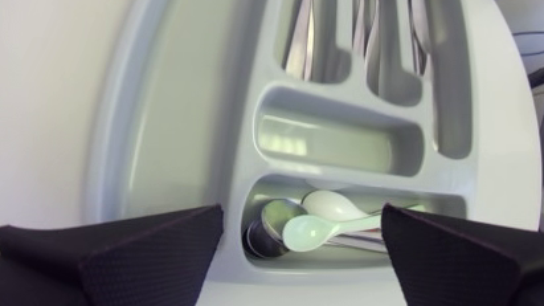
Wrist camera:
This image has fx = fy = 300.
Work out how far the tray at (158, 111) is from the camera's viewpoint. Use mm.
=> 194
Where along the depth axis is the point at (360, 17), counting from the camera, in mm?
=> 250
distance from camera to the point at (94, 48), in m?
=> 0.188
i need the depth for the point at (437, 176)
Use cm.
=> 20.4
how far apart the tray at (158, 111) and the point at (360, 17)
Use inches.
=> 7.6
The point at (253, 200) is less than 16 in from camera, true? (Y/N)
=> Y
